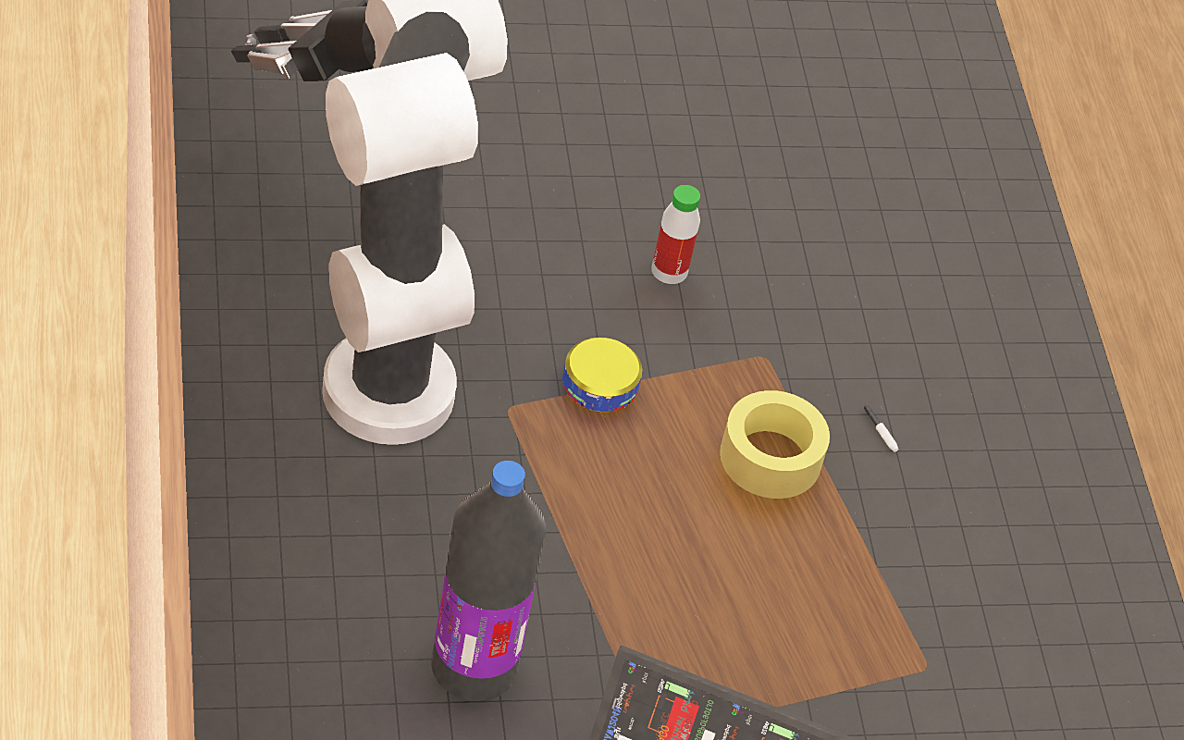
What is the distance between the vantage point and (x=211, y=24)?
3379 mm

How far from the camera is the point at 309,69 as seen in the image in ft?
10.048

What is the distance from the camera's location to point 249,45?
10.359 feet

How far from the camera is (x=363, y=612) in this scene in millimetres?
2845

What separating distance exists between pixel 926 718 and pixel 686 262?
0.625m

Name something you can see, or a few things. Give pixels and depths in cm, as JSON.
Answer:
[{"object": "plug", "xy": [881, 430], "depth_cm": 308.8}]

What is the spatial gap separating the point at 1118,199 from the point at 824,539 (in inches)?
73.07

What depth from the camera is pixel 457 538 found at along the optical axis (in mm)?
2632

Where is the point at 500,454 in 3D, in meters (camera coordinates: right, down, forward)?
(-0.098, 0.091, 3.004)

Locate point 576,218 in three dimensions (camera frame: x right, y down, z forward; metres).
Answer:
(-0.018, -0.176, 3.249)

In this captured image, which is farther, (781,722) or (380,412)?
(380,412)

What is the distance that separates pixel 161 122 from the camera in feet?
8.167

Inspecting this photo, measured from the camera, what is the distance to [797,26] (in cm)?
352.1

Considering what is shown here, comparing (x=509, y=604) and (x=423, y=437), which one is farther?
(x=423, y=437)

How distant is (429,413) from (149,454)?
1.478ft

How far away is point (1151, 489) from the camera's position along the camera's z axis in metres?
4.259

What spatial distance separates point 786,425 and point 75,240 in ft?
5.294

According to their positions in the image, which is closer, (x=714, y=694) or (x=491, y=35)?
(x=714, y=694)
